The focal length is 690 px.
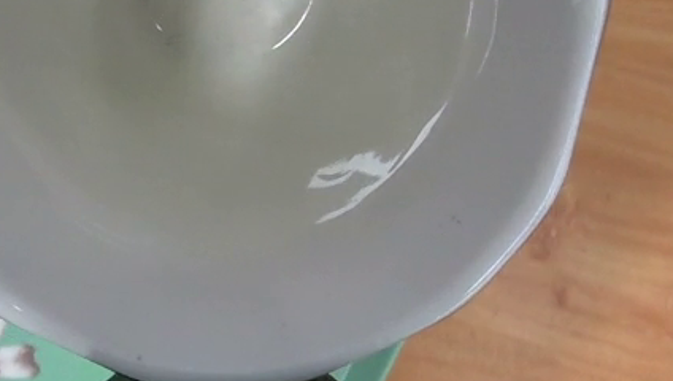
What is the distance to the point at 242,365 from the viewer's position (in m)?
0.089

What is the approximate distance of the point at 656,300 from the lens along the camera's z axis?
291mm

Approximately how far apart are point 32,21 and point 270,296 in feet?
0.172

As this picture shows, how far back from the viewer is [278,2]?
4.45 inches

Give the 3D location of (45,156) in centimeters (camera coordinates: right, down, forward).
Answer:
(-4.2, -0.5, 9.5)

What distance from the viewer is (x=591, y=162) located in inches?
11.15

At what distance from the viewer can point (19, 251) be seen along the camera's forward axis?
0.087 meters

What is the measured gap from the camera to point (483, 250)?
3.74 inches

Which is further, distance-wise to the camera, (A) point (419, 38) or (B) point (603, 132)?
(B) point (603, 132)

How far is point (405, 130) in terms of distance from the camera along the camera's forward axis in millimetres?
104

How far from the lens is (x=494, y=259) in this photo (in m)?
0.095

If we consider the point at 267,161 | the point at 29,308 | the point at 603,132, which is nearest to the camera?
the point at 29,308

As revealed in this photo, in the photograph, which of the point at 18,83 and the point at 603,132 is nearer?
the point at 18,83

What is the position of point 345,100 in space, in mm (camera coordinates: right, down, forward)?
(1, -14, 108)

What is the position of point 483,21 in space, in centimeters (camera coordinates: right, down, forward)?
(1.9, -2.3, 9.9)

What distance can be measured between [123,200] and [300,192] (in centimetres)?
2.6

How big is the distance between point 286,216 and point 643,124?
220 mm

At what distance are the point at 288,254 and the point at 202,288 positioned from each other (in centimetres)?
1.3

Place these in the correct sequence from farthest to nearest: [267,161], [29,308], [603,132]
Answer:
[603,132], [267,161], [29,308]

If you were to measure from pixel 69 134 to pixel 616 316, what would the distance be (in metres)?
0.252

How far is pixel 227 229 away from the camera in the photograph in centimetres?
9.9

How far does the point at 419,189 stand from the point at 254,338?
32 mm

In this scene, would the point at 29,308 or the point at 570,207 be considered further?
the point at 570,207
